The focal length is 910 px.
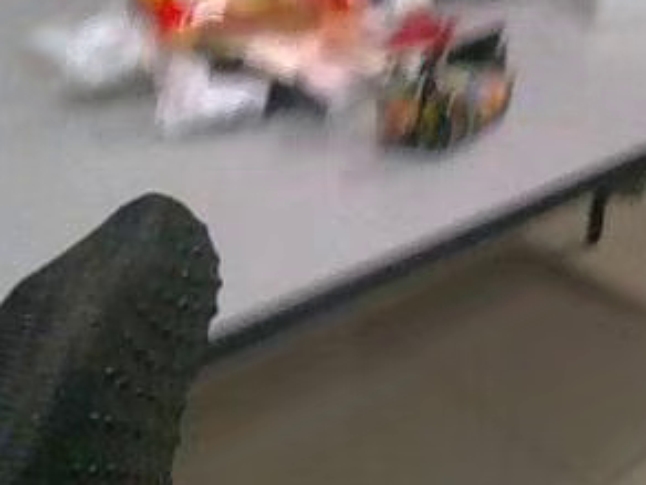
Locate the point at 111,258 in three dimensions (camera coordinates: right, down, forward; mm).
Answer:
(-19, 1, 85)

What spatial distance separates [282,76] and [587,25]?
27.5cm

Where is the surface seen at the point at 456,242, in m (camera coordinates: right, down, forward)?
(0.059, 0.000, 0.392)

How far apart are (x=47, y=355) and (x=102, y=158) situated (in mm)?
396

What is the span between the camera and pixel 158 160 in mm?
451

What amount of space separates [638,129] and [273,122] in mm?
196

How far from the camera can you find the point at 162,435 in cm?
9.0

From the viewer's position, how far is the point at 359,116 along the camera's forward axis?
18.93 inches

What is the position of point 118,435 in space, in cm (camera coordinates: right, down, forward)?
(-1.7, 1.6, 7.9)

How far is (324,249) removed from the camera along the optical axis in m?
0.380

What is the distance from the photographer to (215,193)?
422mm

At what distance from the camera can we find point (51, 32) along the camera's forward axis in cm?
51.3

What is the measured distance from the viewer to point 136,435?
0.083 m

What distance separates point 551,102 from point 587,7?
20.7cm

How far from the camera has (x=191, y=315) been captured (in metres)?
0.097

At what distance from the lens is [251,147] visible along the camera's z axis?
46.3cm
